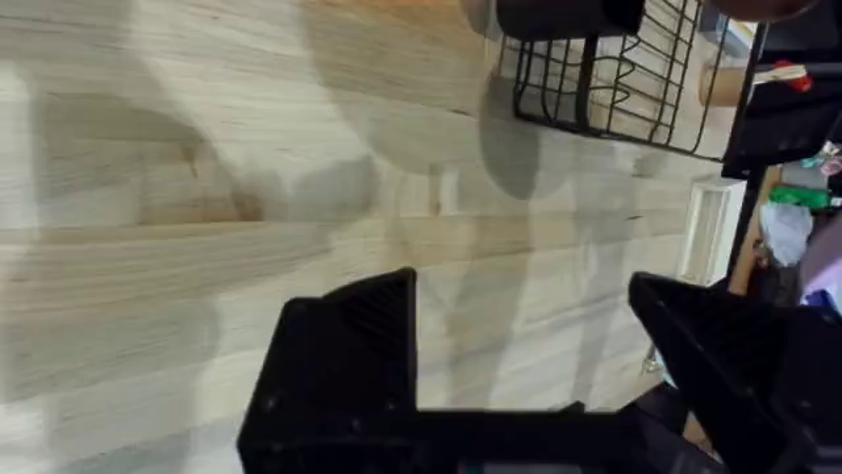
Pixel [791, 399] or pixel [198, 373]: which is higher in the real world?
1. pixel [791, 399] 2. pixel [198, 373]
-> 1
